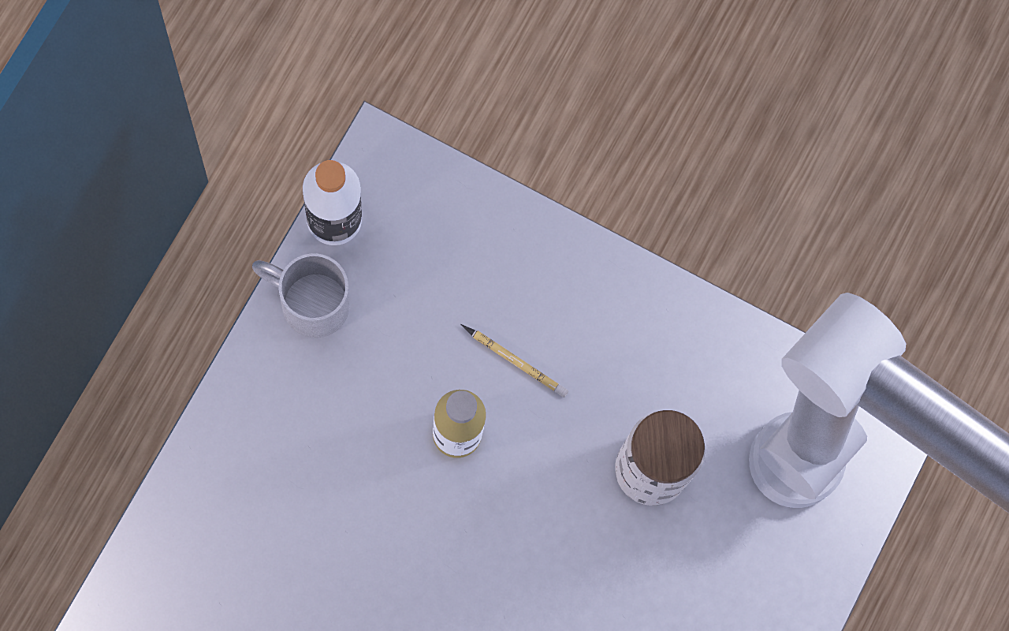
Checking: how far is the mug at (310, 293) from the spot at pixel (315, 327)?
0.06 meters
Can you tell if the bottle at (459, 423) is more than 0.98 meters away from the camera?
Yes
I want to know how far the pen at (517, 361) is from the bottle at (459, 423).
0.16 meters
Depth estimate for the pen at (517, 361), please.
2.25 meters
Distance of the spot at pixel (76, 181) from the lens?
2.45 meters
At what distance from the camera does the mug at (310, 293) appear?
2.26 meters
